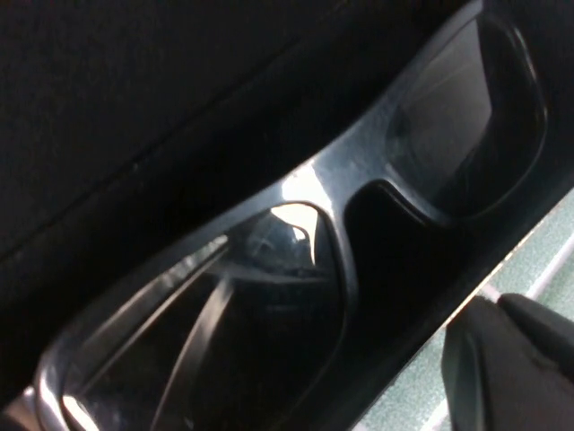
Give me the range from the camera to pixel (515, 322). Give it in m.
0.097 m
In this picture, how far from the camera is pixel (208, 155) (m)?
0.102 m
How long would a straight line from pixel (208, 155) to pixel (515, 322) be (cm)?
6.3 cm
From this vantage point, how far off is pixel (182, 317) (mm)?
91 mm
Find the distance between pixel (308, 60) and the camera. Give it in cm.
10.8 cm
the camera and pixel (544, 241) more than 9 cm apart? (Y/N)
Y
